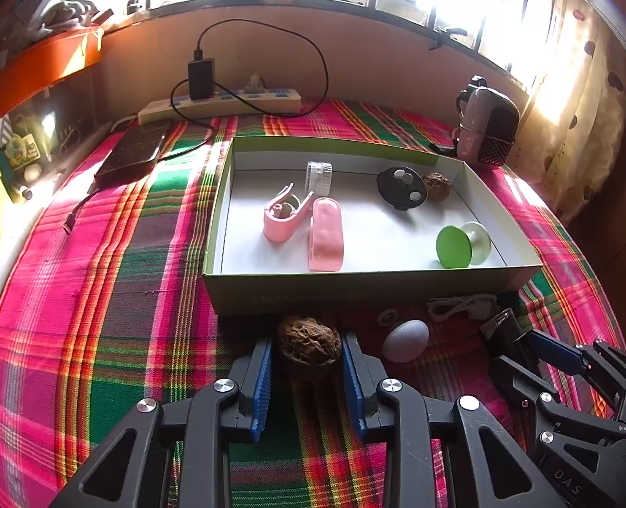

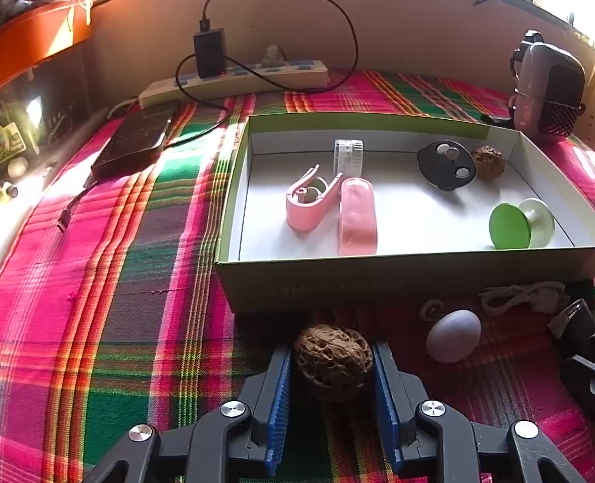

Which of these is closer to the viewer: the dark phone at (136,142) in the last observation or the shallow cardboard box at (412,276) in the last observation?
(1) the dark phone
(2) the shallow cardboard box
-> (2)
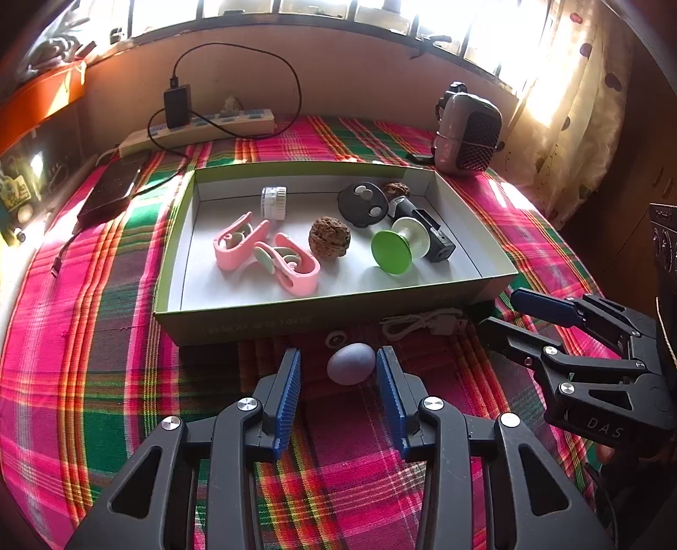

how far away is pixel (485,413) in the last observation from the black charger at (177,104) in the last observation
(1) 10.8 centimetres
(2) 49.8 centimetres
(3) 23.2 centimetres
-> (2)
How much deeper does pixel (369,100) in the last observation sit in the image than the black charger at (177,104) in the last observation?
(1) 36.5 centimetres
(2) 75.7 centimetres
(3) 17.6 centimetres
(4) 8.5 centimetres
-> (3)
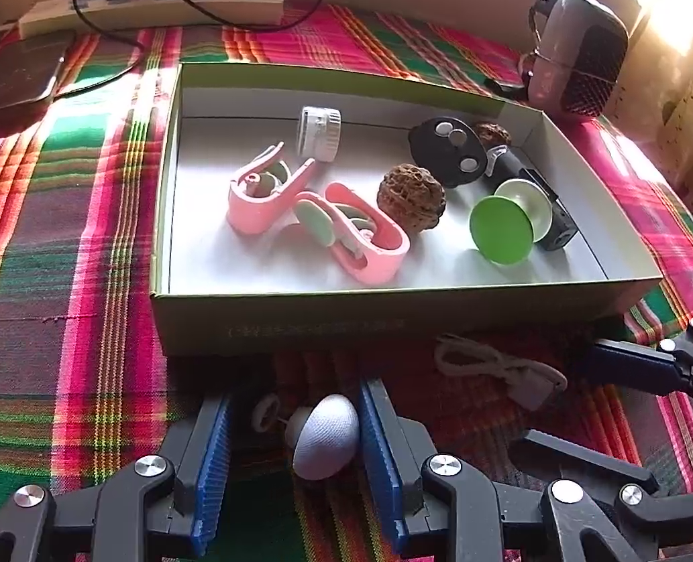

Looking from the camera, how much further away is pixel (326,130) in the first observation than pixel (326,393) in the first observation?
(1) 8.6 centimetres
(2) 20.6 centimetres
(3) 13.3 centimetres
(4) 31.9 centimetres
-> (2)
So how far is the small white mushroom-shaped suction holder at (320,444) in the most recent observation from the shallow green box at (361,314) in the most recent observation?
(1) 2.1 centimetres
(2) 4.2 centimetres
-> (2)
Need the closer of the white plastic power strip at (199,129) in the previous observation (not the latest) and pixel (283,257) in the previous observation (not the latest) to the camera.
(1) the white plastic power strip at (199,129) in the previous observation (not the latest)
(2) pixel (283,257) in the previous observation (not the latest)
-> (2)
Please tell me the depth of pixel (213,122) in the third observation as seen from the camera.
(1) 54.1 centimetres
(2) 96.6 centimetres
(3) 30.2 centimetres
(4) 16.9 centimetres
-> (3)
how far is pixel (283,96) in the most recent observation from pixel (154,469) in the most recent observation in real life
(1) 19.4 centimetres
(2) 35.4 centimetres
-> (1)
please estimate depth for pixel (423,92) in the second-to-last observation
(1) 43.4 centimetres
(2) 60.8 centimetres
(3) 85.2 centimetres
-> (1)
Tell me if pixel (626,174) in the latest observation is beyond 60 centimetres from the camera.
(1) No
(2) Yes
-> (1)
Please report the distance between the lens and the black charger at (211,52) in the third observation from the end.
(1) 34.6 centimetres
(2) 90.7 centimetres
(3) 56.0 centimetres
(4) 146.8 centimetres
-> (1)
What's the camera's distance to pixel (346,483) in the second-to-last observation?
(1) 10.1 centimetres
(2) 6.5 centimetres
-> (1)
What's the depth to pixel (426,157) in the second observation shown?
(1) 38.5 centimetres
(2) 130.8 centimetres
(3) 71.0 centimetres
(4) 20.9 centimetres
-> (4)
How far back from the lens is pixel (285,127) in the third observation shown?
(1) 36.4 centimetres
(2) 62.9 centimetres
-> (1)
